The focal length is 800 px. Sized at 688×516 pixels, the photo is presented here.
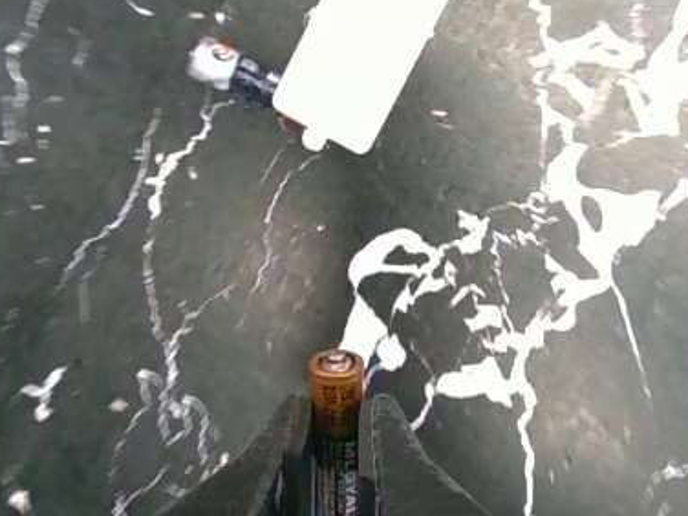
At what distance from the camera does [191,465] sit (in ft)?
0.696

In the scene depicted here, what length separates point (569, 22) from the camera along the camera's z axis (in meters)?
0.179

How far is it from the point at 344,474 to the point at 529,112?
94mm

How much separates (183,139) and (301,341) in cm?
5.7

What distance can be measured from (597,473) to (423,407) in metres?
0.049

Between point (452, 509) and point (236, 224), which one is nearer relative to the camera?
point (452, 509)

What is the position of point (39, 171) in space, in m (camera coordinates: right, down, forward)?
(-0.074, -0.021, 0.198)

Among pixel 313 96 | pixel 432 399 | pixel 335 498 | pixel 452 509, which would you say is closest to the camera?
pixel 452 509

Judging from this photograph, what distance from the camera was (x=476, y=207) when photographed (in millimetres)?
190

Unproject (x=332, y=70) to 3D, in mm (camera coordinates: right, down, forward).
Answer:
(-2, -40, 177)

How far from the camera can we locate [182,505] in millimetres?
91

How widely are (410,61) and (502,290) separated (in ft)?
0.192

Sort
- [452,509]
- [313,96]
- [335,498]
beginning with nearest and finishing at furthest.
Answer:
[452,509] → [335,498] → [313,96]

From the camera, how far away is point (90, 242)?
0.201 meters

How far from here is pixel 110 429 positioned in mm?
212

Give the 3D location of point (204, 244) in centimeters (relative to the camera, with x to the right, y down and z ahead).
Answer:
(-3.4, -0.3, 19.8)

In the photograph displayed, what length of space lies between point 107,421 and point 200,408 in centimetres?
2.6

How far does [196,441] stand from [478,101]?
4.46 inches

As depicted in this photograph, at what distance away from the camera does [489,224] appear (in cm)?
19.0

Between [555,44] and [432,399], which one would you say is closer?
[555,44]

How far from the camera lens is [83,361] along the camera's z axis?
0.208 meters

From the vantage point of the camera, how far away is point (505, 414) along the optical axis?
0.200 meters
